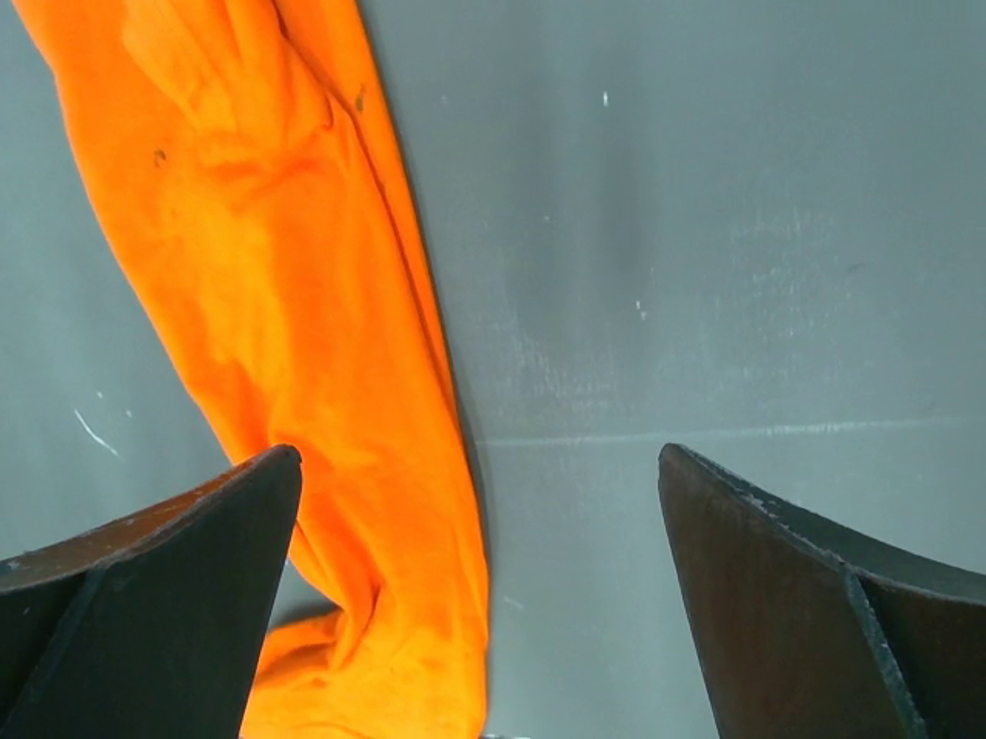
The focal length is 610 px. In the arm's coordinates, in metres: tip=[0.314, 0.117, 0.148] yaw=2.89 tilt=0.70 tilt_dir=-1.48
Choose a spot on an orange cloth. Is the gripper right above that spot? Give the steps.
Orange cloth: pixel (231, 134)
Where the gripper would land: (561, 357)
Gap right in the image ≈ -0.142 m
Gap up in the image ≈ 0.096 m
Image right, in the arm's axes = (cos(yaw), sin(yaw)) = (cos(2.89), sin(2.89)) = (-0.969, 0.249)
Image up, in the arm's axes = (-sin(yaw), cos(yaw)) = (-0.249, -0.969)
Move = gap right × image right + gap up × image up = -0.142 × (-0.969, 0.249) + 0.096 × (-0.249, -0.969) = (0.114, -0.128) m
Target = tip + move = (0.314, 0.117) + (0.114, -0.128) = (0.428, -0.011) m
Distance to move = √(0.114² + (-0.128)²) = 0.171 m
Lined up (within 0.02 m)? 0.171 ≥ 0.02, so no
